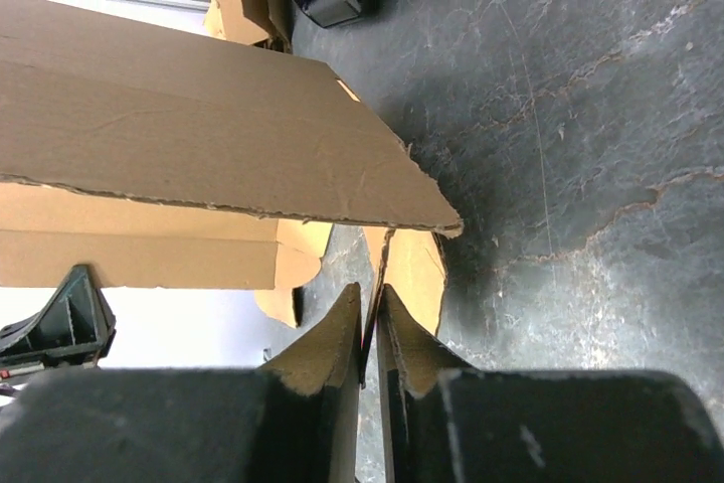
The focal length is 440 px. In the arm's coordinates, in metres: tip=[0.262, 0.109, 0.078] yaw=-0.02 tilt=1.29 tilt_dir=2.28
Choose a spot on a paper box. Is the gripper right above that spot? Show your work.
Paper box: pixel (157, 145)
Where the gripper would land: (533, 277)
Error right in the picture ≈ -0.014 m
Error up in the picture ≈ 0.048 m
Picture right, in the arm's axes = (cos(yaw), sin(yaw)) = (cos(-0.02), sin(-0.02)) = (1.000, -0.020)
Picture up, in the arm's axes = (-sin(yaw), cos(yaw)) = (0.020, 1.000)
Move = error right × picture right + error up × picture up = -0.014 × (1.000, -0.020) + 0.048 × (0.020, 1.000) = (-0.013, 0.048) m
Goal = tip + move = (0.262, 0.109) + (-0.013, 0.048) = (0.249, 0.157) m
Distance to move = √((-0.013)² + 0.048²) = 0.050 m
Lined up (within 0.02 m)? 0.050 ≥ 0.02, so no
